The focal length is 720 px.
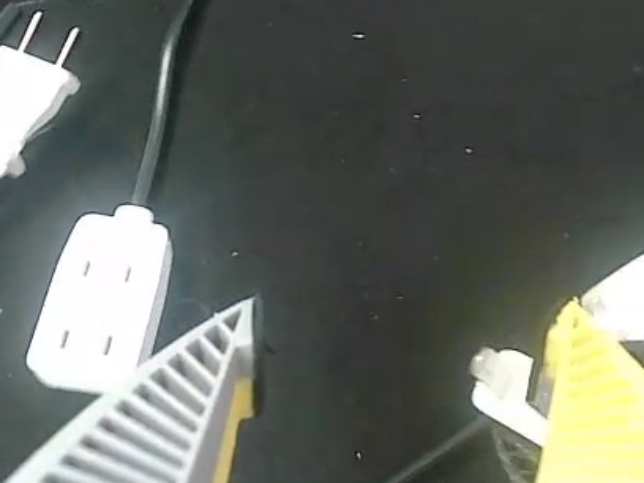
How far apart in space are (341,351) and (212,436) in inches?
5.14

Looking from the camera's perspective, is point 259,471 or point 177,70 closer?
point 259,471

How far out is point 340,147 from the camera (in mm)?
258

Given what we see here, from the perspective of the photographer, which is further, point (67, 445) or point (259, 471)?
point (259, 471)

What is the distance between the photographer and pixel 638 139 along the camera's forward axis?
270 mm

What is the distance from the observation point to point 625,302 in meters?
0.221

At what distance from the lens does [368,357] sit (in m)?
0.226

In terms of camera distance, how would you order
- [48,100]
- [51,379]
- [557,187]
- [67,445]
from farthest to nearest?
[557,187]
[48,100]
[51,379]
[67,445]

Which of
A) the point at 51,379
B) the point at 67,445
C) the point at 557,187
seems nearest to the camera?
the point at 67,445

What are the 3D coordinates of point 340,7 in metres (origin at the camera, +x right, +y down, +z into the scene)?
(0.007, -0.094, 0.285)

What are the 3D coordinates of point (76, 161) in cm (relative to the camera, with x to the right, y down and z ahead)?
(-8.4, -2.7, 24.7)

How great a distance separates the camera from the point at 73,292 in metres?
0.207

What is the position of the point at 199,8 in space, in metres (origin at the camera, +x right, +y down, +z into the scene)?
(-0.048, -0.091, 0.280)

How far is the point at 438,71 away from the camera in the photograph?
0.276 metres

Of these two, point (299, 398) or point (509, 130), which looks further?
point (509, 130)

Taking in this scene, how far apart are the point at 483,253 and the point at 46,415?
147mm

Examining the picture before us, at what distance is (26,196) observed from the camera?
24.0cm

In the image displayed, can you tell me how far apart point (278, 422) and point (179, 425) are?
124mm

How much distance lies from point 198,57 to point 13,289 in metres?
0.106

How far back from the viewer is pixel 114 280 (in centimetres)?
21.0

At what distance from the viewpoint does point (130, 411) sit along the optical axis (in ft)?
0.324

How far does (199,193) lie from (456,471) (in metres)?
0.121

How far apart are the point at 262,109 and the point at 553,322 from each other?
12.6 cm
